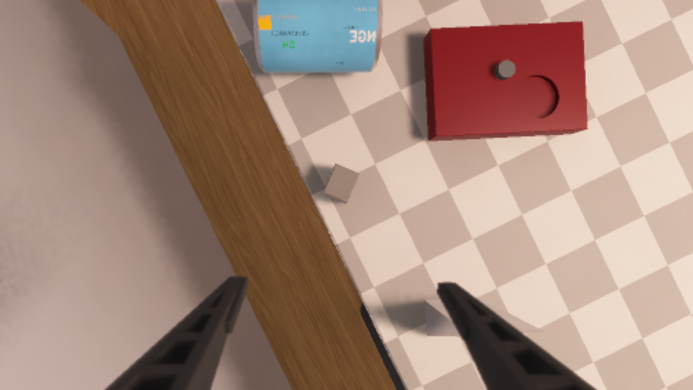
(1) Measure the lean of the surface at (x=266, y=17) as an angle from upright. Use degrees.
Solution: 82°.
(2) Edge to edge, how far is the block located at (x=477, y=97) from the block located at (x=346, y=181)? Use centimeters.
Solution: 8.2 centimeters.
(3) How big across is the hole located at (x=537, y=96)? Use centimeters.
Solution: 4.2 centimeters.
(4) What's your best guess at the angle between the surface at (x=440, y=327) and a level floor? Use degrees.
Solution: 90°.
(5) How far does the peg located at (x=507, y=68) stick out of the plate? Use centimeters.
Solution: 0.8 centimeters.
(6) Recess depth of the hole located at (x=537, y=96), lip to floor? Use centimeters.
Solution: 0.6 centimeters.
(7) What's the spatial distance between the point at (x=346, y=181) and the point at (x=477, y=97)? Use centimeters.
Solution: 15.0 centimeters.
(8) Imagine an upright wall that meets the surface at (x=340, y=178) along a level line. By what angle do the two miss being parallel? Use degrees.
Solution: 90°.
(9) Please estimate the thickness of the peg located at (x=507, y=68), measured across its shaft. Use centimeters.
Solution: 1.6 centimeters.
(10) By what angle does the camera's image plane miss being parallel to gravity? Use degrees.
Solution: 85°.
